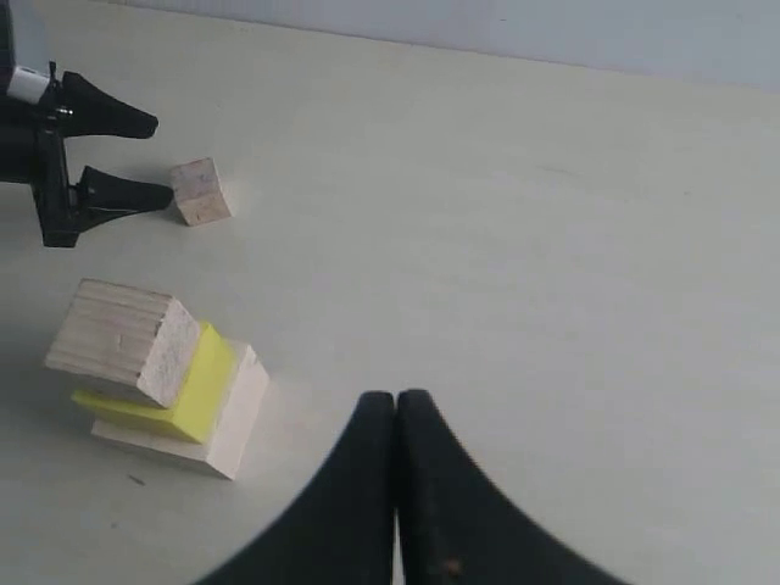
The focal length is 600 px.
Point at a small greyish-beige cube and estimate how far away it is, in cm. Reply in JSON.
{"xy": [126, 338], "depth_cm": 30.0}
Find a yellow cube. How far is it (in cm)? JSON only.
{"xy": [188, 421], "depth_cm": 35.3}
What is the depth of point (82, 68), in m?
0.638
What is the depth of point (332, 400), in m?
0.473
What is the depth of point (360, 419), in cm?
10.3
